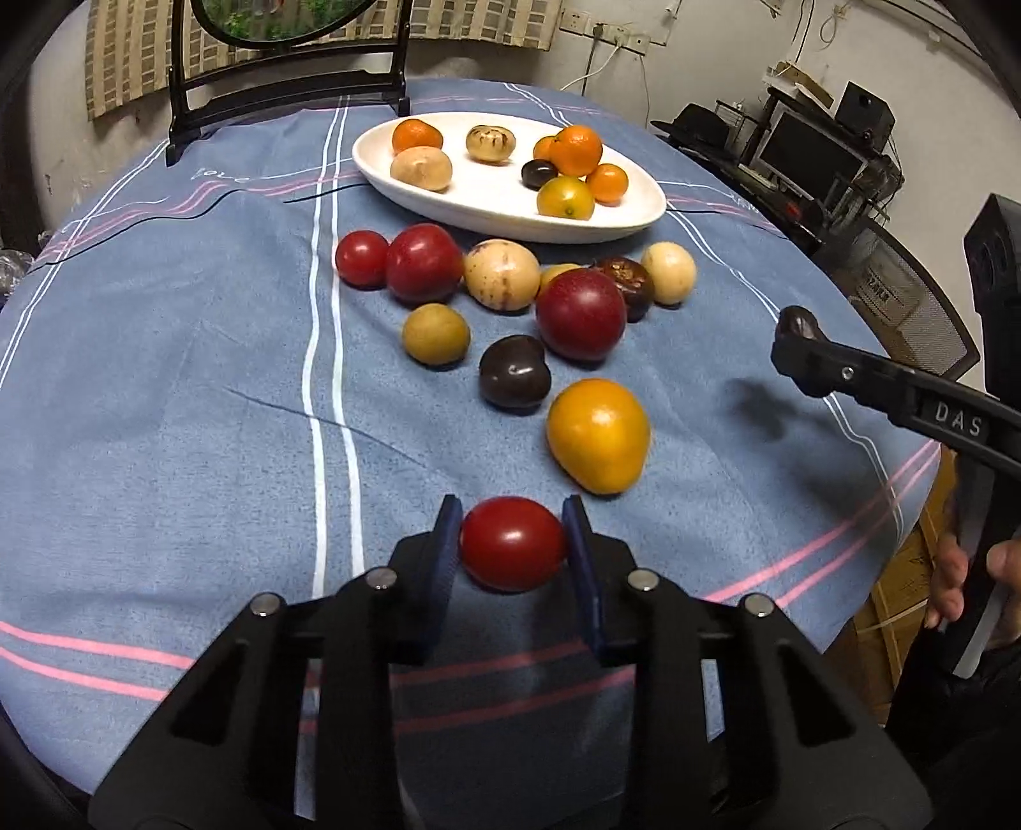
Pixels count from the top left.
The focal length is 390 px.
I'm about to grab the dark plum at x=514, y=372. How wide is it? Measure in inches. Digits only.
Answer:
1
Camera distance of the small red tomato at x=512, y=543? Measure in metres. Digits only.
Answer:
0.10
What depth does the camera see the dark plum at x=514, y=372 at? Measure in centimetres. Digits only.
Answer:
15
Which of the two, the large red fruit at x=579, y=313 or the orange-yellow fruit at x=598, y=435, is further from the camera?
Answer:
large red fruit
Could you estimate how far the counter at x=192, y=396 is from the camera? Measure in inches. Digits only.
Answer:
5
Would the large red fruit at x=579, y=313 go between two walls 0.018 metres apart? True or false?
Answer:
False.
